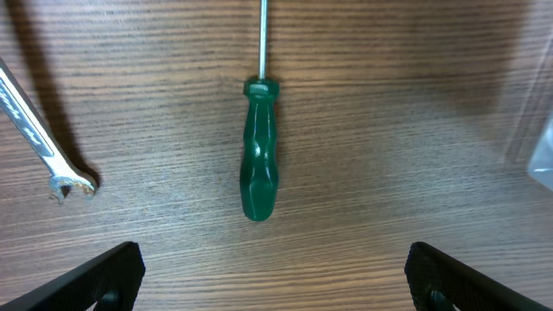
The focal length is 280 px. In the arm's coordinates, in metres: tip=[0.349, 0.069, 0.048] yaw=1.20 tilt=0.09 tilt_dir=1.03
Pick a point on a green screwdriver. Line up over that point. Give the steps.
Green screwdriver: at (262, 89)
Spot straight below the gripper: (267, 185)
Offset right in the picture ~ -0.002 m
Offset up in the picture ~ 0.046 m
Picture right, in the arm's axes = (cos(yaw), sin(yaw)) = (cos(1.20), sin(1.20)) = (0.362, 0.932)
Picture up, in the arm's axes = (-sin(yaw), cos(yaw)) = (-0.932, 0.362)
Move = offset right * picture right + offset up * picture up = -0.002 * (0.362, 0.932) + 0.046 * (-0.932, 0.362) = (-0.044, 0.015) m
Target = tip + move = (0.349, 0.069) + (-0.044, 0.015) = (0.305, 0.084) m
Distance to move = sqrt((-0.044)**2 + 0.015**2) = 0.046 m
Lined up before the move (within 0.02 m)? 0.046 >= 0.02, so no
